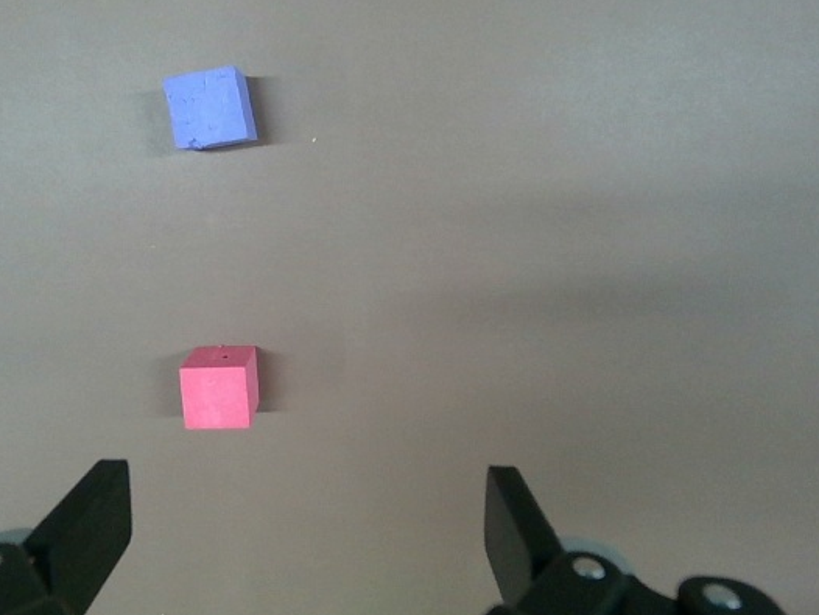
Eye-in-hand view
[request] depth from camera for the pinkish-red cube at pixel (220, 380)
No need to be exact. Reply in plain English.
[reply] The estimated depth of the pinkish-red cube at pixel (220, 380) from the camera is 54 centimetres.
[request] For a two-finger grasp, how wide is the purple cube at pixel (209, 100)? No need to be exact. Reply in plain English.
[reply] The span of the purple cube at pixel (209, 100) from edge to edge is 7 centimetres.
